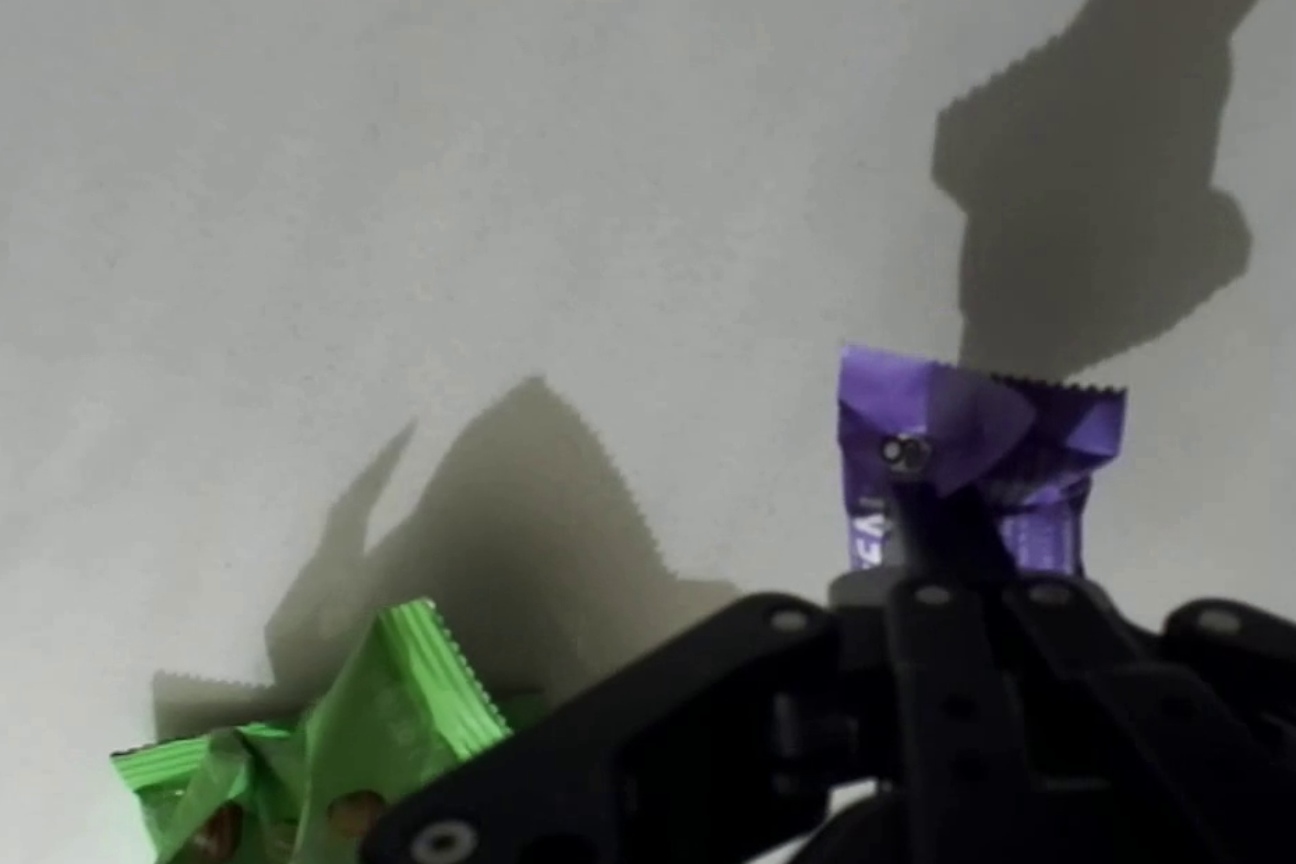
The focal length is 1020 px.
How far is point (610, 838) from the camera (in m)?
0.09
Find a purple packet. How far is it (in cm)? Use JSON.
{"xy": [953, 427], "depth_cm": 16.7}
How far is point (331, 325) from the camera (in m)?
0.19
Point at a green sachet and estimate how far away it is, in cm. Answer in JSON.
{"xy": [265, 793], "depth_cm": 20.1}
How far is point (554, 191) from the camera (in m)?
0.19
